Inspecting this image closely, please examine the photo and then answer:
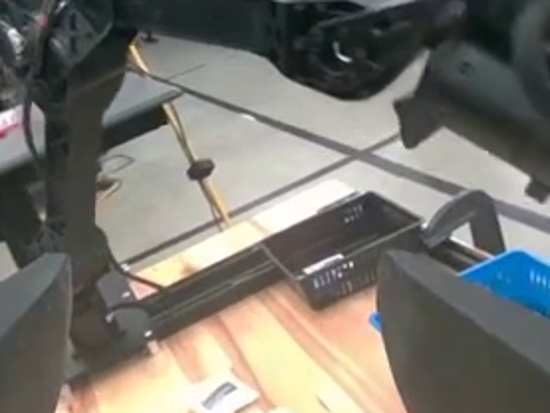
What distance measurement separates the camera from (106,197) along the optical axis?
370.3 cm

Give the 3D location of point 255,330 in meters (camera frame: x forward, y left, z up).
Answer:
(0.699, 0.024, -0.131)

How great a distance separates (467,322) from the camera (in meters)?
0.085

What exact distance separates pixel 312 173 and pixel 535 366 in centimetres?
311.3

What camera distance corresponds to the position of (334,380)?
60.1cm

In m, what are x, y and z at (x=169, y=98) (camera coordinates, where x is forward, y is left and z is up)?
(1.206, 0.203, 0.207)

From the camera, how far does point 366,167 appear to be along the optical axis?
3.075m

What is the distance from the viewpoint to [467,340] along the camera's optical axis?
0.281ft

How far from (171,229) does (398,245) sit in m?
2.417

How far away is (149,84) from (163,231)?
1796mm

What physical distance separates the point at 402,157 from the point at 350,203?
2327 mm

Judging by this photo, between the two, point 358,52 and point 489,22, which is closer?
point 489,22

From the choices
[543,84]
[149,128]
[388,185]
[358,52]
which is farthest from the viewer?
[388,185]

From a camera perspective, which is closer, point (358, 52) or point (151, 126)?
point (358, 52)

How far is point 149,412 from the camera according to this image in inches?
24.53

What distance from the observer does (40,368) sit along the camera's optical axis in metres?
0.083

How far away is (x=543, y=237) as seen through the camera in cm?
222.1

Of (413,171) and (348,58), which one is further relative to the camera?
(413,171)

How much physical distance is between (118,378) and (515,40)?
0.543 m

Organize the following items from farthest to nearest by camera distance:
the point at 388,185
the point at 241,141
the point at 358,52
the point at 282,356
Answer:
the point at 241,141 → the point at 388,185 → the point at 282,356 → the point at 358,52

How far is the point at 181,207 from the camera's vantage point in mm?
3250

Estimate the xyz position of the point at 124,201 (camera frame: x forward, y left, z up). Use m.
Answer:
(3.540, 0.853, 0.027)

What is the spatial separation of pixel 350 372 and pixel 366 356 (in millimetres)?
24
